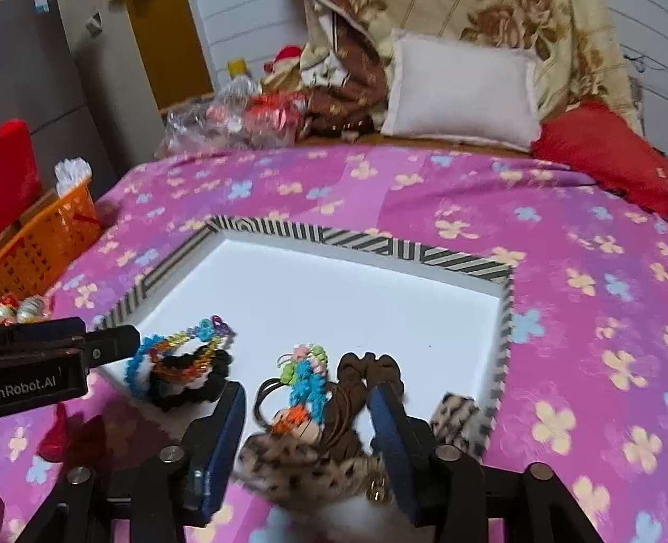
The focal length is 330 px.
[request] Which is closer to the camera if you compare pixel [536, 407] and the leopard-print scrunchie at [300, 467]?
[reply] Should be the leopard-print scrunchie at [300, 467].
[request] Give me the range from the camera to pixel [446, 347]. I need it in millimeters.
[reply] It's 233 millimeters away.
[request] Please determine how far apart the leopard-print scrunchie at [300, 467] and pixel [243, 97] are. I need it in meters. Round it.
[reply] Estimated: 0.98 meters.
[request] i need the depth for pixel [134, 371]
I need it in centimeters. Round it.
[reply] I'd say 24 centimeters.
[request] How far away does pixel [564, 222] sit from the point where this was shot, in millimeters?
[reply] 352 millimeters or so.
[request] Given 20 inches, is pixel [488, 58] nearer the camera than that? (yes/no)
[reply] no
